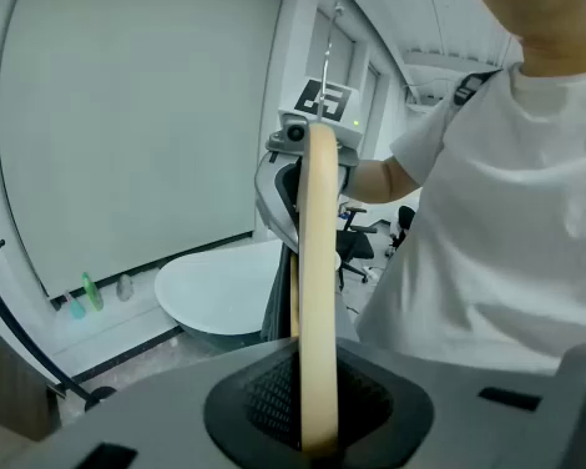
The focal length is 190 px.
The surface at x=292, y=164 and the surface at x=195, y=220: which one is nearer to the camera? Answer in a sentence.
I'd say the surface at x=292, y=164.
How far does the surface at x=156, y=339 lie from the point of view of this shot? Answer in a sentence.
It's 0.96 metres away.
In terms of distance from the camera, by what margin does the surface at x=163, y=218 exceed the surface at x=178, y=119? Answer in a sentence.
My estimate is 0.15 metres.
Is the surface at x=246, y=147 less than 0.7 metres out from the lens? Return a boolean.
false
Need depth of the surface at x=246, y=167 from the camera. Answer in a sentence.
It's 1.35 metres away.
How far does the surface at x=178, y=119 sit from the surface at x=195, y=220? Tell me briefly.
Roughly 0.62 metres.
Work out how far the surface at x=292, y=164 is from the surface at x=156, y=339. Tell me briefly.
Approximately 1.37 metres.
Checking: how far is the surface at x=163, y=218 from the surface at x=246, y=167? Tell me briefly.
Approximately 0.66 metres.
